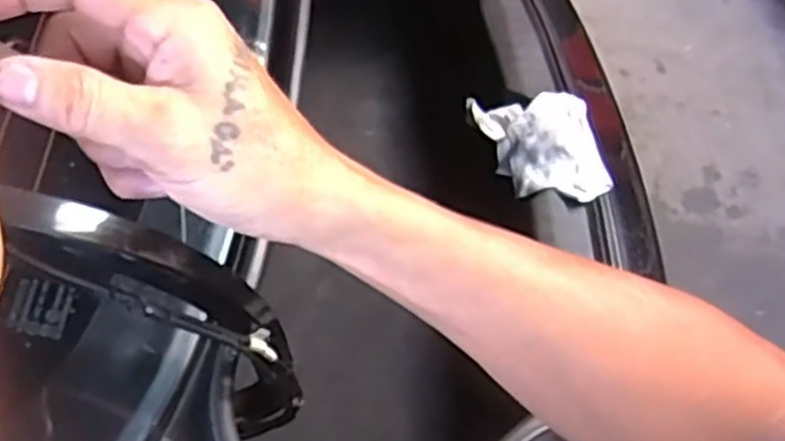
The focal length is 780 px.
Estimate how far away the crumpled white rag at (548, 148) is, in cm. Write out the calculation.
Opposite edges: (468, 99), (611, 189)
True size ≈ 24.1 cm
Size in the image = √((611 - 468)² + (189 - 99)²) = 169 px
Depth = focal length · true size / size in the image = 780 · 24.1 / 169 = 111.2 cm
